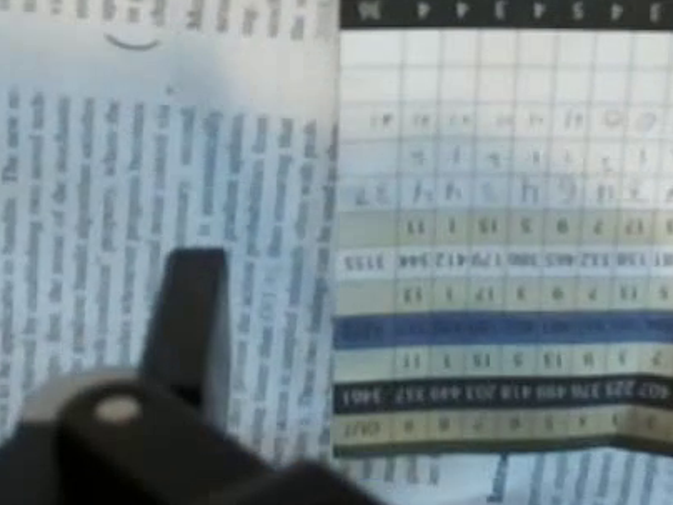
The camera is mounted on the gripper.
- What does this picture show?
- It shows a dark gripper over a page of printed text, beside an upside-down golf scorecard with handwritten numbers.
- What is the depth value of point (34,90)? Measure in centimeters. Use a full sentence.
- Point (34,90) has a depth from the camera of 20.7 cm.
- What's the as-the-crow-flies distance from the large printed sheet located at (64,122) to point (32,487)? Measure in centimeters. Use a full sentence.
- Going straight from the large printed sheet located at (64,122) to point (32,487) covers 10.7 cm.
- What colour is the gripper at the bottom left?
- Mostly black
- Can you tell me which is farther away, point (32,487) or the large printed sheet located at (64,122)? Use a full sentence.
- Of point (32,487) and the large printed sheet located at (64,122), the camera is farther from the large printed sheet located at (64,122).
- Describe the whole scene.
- Part of a dark gripper reaches in from the lower left over paper covered in dense printed text. On the right, a card with a grid of numbers lies upside down on the text, with pale, tan, blue and black rows and some faint handwriting. The image is rather blurry.
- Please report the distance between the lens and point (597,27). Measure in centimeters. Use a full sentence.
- The depth of point (597,27) is 20.7 cm.
